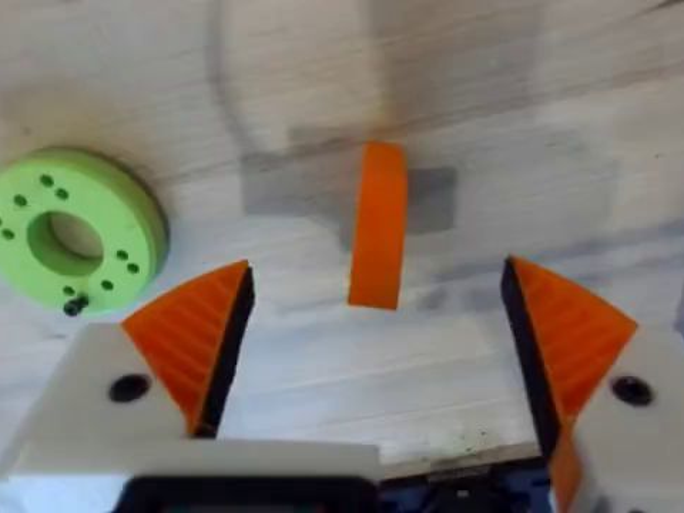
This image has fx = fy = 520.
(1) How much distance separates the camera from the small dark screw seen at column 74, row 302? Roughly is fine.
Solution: About 0.28 m.
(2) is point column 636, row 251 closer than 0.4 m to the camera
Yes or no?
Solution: Yes.
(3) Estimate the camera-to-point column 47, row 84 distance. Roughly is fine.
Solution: About 0.25 m.
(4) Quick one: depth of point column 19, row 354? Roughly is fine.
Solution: About 0.33 m.
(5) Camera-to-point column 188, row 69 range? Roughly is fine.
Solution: About 0.25 m.
